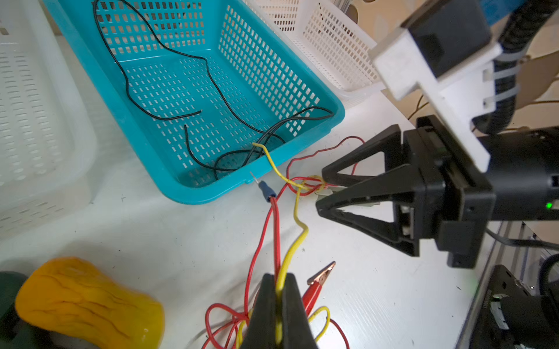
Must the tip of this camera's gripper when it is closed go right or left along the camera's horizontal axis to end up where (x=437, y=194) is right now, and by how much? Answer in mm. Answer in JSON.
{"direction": "right", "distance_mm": 93}

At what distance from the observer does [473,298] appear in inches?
12.90

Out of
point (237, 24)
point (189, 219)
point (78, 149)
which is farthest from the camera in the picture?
point (237, 24)

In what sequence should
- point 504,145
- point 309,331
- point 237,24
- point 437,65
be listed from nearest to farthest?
point 309,331 → point 437,65 → point 504,145 → point 237,24

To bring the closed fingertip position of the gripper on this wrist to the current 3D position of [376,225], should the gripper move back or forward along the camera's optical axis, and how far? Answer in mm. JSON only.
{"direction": "forward", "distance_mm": 62}

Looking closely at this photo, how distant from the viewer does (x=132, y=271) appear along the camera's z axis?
0.206m

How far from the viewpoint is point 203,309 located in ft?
0.686

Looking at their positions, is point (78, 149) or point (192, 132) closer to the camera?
point (78, 149)

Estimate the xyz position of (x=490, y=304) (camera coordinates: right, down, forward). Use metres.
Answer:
(0.348, 0.201, 0.320)

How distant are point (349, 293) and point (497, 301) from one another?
270 millimetres

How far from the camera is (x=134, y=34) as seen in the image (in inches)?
12.57

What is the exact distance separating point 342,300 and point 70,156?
31.4 centimetres

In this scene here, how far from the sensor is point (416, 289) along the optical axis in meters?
0.303

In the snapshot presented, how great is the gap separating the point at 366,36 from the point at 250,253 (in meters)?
0.516

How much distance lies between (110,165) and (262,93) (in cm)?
25.9

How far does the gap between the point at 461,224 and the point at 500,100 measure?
0.234 ft

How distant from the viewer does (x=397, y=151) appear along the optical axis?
172 millimetres

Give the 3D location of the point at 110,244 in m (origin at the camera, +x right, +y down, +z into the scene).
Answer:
(-0.183, 0.071, 0.211)

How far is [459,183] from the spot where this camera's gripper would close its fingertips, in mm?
112

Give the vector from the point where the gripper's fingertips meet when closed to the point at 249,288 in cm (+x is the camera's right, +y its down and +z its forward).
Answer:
(-3.5, 7.7, 13.7)

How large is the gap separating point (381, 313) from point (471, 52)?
0.296 meters

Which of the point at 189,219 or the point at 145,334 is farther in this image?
the point at 189,219

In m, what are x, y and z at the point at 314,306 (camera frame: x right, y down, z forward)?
(0.044, 0.156, 0.244)

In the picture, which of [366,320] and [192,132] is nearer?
[366,320]

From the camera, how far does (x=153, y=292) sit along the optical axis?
203mm

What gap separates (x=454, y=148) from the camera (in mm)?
128

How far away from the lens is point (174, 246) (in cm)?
22.9
